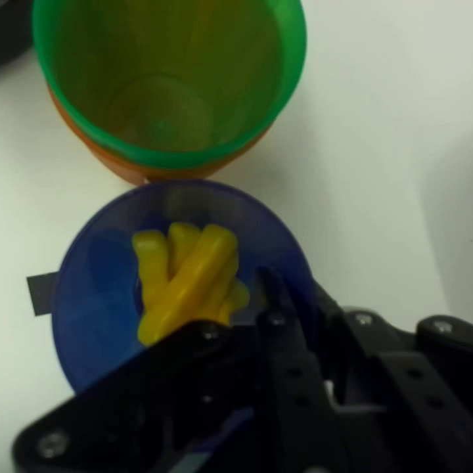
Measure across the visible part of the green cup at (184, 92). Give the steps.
Actual size ≈ 6.8 cm
Edges: (49, 92), (292, 92)
Size in the image = 292 - 49 = 243 px
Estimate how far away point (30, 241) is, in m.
0.21
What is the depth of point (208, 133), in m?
0.21
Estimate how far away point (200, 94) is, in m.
0.21
